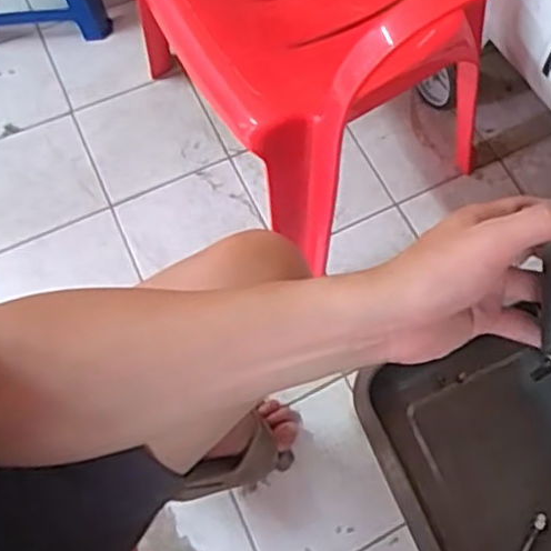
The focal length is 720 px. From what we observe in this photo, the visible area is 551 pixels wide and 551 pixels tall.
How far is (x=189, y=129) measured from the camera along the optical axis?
1171mm

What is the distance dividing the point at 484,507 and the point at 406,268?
28.8 cm

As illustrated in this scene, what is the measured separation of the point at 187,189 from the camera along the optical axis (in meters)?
1.143

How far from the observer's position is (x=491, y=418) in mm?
613

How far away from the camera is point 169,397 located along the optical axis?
418 millimetres

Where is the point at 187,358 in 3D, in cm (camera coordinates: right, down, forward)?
(-4.6, 4.2, 41.0)

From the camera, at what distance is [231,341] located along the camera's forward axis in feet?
1.337

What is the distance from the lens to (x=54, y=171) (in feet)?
3.755

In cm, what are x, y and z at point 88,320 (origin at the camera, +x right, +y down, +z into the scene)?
(-10.1, 2.2, 42.0)

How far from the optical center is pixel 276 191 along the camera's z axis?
2.622 feet

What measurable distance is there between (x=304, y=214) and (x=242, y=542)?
42.2 centimetres

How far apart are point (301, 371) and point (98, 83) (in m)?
0.923

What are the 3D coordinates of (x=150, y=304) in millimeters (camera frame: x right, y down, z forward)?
(-69, 14, 424)

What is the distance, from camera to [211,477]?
87.3 cm

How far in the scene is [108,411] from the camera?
0.421m
